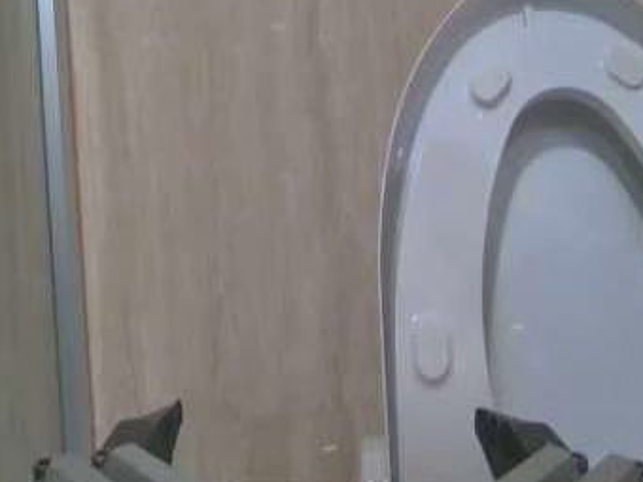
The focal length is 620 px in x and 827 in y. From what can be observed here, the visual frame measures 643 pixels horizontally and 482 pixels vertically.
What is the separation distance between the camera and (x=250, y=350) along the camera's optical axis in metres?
0.84

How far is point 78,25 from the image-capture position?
87.1 centimetres

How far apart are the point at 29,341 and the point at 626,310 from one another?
720mm

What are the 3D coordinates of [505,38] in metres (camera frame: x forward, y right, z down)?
(0.634, 0.187, -0.156)

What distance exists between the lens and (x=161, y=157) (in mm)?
858

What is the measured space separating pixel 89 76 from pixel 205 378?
1.189 feet

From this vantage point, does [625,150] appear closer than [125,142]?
Yes

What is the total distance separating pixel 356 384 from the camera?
0.84 metres

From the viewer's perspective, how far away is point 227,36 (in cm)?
86.6

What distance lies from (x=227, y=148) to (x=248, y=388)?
0.824 ft

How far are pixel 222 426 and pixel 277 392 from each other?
8.2cm

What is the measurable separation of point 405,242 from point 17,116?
0.54m

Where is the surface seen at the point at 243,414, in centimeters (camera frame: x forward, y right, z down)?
(83.4, -11.0, 17.7)

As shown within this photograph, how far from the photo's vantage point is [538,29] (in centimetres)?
62.9

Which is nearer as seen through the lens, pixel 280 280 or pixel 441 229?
pixel 441 229

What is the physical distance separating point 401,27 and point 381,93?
7.7 centimetres

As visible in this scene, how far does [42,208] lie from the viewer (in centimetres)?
83.1

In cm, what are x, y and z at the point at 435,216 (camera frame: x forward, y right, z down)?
(58.3, 10.5, -1.7)

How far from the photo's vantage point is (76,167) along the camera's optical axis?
2.801 feet

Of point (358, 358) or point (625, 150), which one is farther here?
point (358, 358)

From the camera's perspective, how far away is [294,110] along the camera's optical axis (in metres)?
0.86
